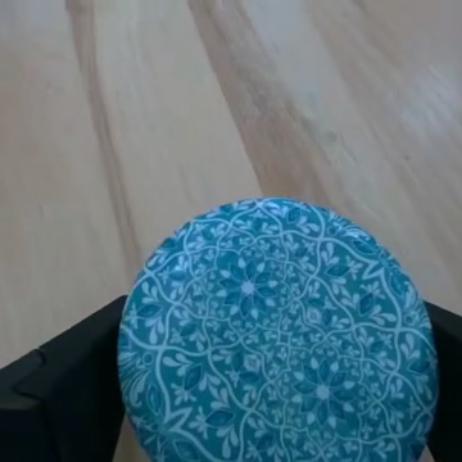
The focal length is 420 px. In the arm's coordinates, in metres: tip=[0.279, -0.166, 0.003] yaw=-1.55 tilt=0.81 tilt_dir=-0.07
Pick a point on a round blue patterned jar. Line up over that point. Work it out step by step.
Round blue patterned jar: pixel (277, 326)
Going straight down, the gripper lands at: (256, 307)
Error right in the picture ≈ -0.001 m
Error up in the picture ≈ -0.012 m
Picture right, in the arm's axes = (cos(yaw), sin(yaw)) = (cos(-1.55), sin(-1.55)) = (0.021, -1.000)
Picture up, in the arm's axes = (-sin(yaw), cos(yaw)) = (1.000, 0.021)
Move = error right · picture right + error up · picture up = -0.001 · (0.021, -1.000) + (-0.012) · (1.000, 0.021) = (-0.012, 0.001) m
Target = tip + move = (0.279, -0.166) + (-0.012, 0.001) = (0.267, -0.165) m
Distance to move = √((-0.012)² + 0.001²) = 0.012 m
Already lined up (within 0.02 m)? 0.012 < 0.02, so yes
